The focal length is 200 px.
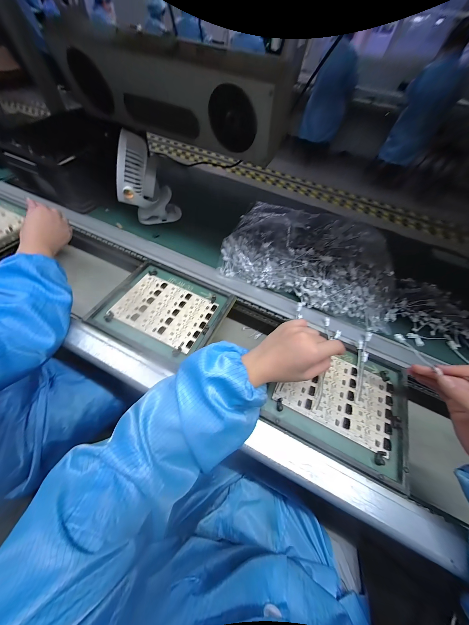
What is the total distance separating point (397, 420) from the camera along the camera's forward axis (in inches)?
12.91

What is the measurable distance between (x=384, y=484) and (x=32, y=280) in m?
0.650

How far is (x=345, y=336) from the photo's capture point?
0.403 meters

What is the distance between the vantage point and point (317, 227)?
518 mm

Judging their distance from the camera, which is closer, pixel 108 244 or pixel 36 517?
pixel 36 517

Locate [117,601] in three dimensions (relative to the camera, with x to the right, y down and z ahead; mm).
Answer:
(-99, 244, 167)

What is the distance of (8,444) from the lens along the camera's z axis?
1.308 feet

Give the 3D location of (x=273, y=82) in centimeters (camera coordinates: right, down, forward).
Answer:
(7.4, -43.6, 37.3)

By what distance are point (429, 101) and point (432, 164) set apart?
1.442 feet

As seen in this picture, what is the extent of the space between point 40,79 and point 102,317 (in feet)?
2.732

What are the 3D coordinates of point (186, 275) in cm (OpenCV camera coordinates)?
(-11.5, -9.0, 47.6)

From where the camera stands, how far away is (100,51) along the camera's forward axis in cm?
45.3

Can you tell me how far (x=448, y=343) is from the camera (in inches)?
15.81

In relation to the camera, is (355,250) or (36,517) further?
(355,250)

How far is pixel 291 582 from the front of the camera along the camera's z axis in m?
0.246

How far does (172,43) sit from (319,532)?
1.027 m

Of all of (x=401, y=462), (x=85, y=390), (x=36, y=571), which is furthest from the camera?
(x=85, y=390)

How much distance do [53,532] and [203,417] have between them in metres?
0.154

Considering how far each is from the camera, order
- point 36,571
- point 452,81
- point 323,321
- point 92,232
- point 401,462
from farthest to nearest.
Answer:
point 452,81, point 92,232, point 323,321, point 401,462, point 36,571

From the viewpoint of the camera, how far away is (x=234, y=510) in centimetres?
39.2

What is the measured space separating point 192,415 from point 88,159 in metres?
0.650

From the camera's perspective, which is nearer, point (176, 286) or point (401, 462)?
point (401, 462)

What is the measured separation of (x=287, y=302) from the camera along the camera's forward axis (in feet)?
1.475
